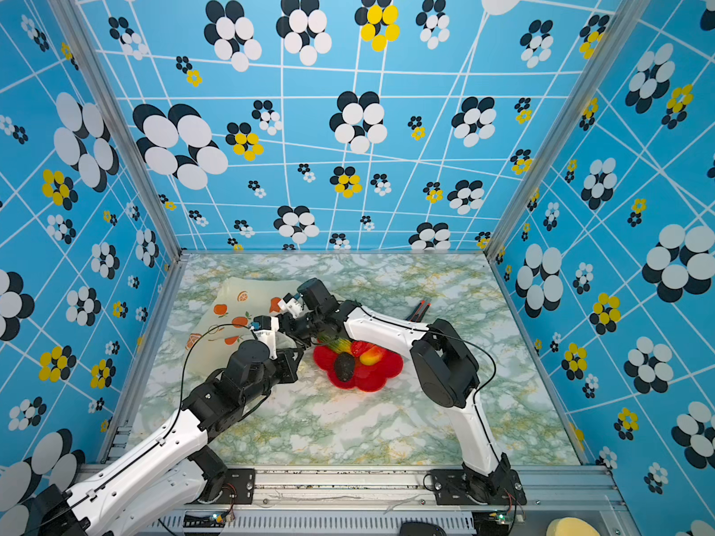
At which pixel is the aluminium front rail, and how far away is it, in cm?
(256, 492), 75.7 cm
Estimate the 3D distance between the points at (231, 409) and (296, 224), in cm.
76.2
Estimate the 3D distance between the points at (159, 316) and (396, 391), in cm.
78.7
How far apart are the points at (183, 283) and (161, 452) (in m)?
0.742
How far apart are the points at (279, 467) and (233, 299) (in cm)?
48.2
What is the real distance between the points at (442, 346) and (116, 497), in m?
0.548
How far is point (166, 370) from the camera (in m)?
0.942
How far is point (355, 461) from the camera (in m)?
0.792
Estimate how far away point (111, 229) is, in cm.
89.4
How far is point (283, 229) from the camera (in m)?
1.195
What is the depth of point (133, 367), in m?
0.999
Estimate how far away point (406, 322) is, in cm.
61.1
